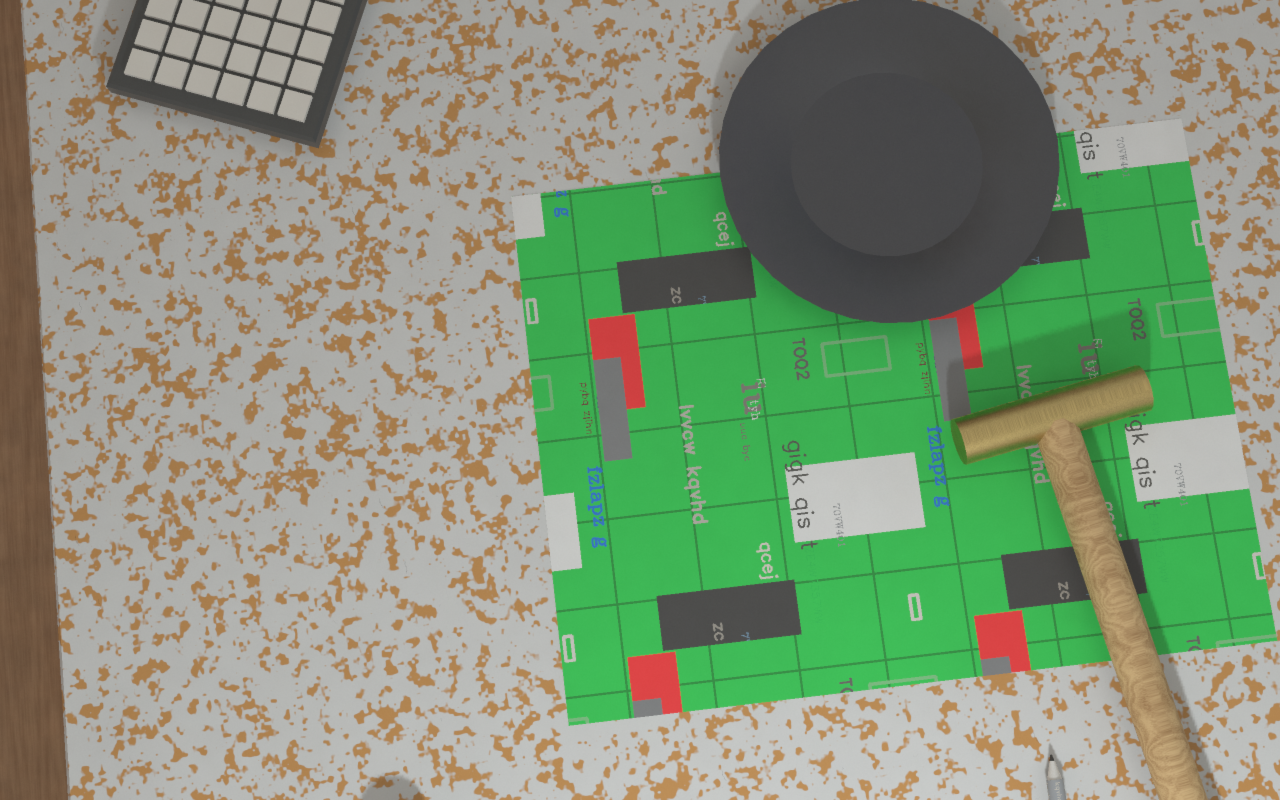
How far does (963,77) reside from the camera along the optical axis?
3.482 feet

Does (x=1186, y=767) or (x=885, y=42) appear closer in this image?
(x=1186, y=767)

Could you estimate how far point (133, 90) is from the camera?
106.1 cm

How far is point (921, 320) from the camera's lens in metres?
1.028

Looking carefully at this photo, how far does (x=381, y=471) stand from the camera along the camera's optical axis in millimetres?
1030

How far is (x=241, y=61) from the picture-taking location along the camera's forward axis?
1.060 meters

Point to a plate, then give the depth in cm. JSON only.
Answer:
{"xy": [889, 160], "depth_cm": 105.7}

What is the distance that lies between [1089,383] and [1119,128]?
0.162m

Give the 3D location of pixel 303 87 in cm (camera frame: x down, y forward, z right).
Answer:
(-18.3, 105.7, -19.7)

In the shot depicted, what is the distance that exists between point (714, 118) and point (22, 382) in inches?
43.34

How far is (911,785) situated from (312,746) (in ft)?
1.091

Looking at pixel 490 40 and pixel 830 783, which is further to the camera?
pixel 490 40

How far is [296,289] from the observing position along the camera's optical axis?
1051 millimetres

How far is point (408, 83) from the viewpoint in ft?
3.525

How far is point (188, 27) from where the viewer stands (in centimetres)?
106.8

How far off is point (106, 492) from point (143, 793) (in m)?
0.171

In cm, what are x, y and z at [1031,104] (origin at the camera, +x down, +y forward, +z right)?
(-17.3, 105.3, 22.9)

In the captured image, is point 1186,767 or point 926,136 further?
point 926,136
